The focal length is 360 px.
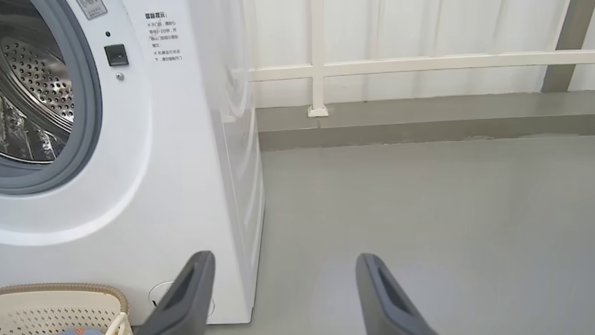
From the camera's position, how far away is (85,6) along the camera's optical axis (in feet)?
1.16

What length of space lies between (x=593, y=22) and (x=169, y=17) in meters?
1.33

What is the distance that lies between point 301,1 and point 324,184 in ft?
1.79

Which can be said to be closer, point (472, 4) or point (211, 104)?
point (211, 104)

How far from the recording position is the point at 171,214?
17.85 inches

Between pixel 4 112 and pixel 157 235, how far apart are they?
0.37 m

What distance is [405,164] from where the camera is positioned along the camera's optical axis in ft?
3.52

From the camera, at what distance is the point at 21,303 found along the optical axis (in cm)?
51.7

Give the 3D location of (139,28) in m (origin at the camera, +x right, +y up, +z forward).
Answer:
(-0.152, 0.134, 0.349)

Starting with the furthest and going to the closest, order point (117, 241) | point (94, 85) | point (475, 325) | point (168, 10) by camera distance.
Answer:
point (475, 325) → point (117, 241) → point (94, 85) → point (168, 10)

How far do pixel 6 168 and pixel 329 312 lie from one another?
539mm

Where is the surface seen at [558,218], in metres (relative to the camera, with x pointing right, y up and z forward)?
(0.567, -0.112, 0.805)

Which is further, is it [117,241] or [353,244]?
[353,244]

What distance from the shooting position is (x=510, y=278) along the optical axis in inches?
25.80

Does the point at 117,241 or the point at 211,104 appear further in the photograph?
the point at 117,241

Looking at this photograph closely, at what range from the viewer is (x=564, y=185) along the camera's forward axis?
0.92 metres

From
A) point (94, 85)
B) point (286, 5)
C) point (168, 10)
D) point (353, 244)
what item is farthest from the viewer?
point (286, 5)

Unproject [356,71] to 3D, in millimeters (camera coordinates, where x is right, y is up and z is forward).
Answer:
(181, 293, 1166)

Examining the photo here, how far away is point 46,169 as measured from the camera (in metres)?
0.44

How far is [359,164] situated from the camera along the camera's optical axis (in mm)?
1085

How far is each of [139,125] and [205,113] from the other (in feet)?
0.28

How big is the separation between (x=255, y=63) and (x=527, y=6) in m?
0.83

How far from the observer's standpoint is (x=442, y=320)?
580 mm
